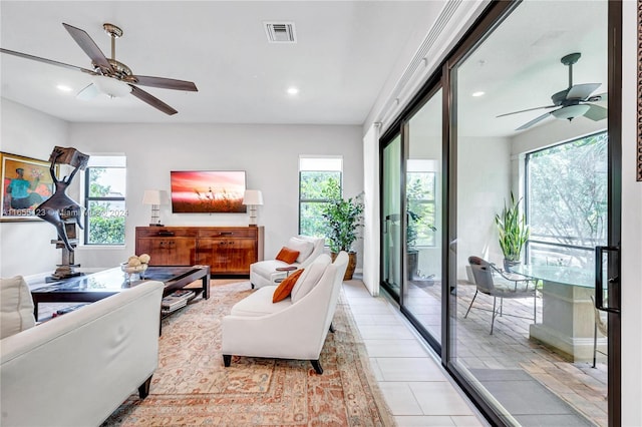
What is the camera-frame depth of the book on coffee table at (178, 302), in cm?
332.8
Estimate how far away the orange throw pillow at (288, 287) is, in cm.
228.3
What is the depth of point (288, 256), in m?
4.254
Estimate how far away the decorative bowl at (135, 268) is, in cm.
299.4
